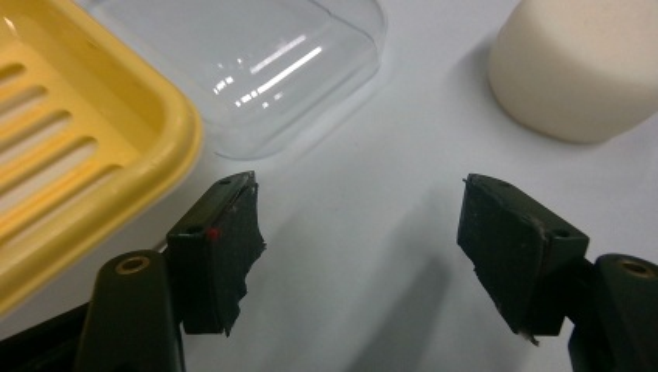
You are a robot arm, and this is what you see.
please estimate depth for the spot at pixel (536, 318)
2.7 inches.
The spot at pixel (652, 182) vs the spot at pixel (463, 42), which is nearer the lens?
The spot at pixel (652, 182).
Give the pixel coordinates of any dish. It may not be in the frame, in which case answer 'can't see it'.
(69, 148)
